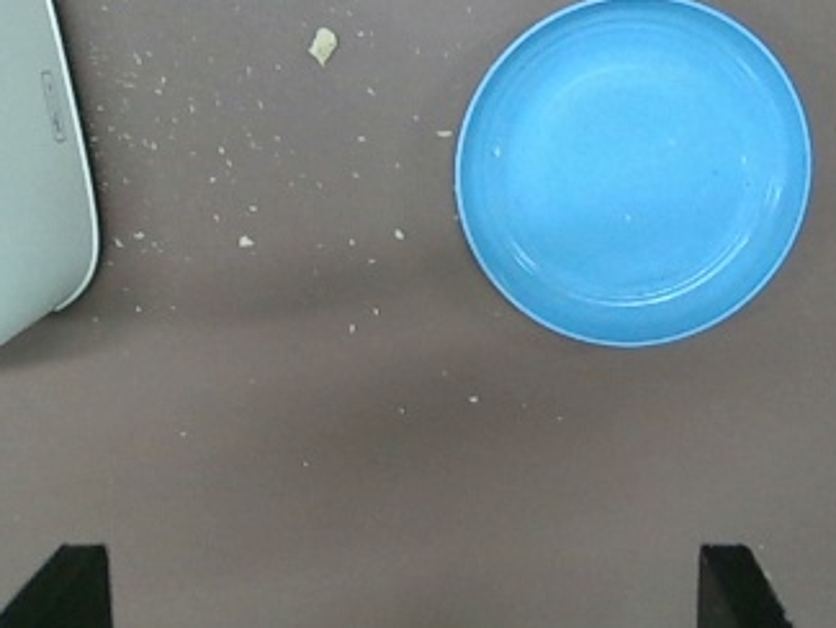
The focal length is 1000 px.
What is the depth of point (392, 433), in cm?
59.9
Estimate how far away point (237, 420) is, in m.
0.596
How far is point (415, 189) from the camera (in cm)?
57.5
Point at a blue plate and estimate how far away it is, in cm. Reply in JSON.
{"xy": [631, 140], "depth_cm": 56.7}
